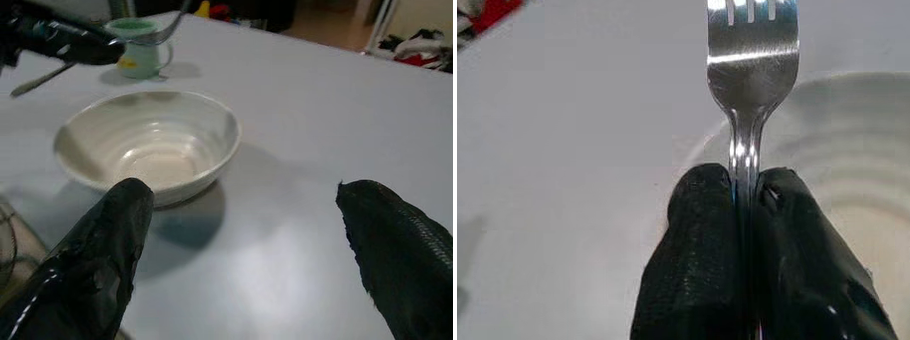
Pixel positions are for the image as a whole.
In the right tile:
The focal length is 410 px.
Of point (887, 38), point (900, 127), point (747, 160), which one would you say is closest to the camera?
point (747, 160)

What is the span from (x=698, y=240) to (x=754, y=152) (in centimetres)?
4.3

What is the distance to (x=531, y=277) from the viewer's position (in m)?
0.285

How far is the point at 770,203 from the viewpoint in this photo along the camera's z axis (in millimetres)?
78

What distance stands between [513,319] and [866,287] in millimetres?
262

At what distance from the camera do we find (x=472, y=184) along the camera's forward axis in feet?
1.231

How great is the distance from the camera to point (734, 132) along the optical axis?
108mm

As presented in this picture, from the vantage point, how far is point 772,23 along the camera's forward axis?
0.370 ft

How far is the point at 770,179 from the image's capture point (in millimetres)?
86

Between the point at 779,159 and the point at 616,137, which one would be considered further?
the point at 616,137

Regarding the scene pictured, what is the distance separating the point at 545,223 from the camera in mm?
307

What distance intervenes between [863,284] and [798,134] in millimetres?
144

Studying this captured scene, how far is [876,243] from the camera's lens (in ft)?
0.594

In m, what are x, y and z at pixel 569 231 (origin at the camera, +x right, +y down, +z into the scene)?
(-0.080, 0.043, 0.292)

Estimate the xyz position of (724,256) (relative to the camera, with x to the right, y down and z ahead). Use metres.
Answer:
(0.007, 0.014, 0.065)

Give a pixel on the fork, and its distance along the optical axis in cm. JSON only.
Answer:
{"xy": [750, 40], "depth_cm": 11.3}

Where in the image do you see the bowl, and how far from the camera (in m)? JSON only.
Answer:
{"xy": [883, 210], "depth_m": 0.187}

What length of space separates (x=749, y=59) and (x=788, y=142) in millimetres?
99
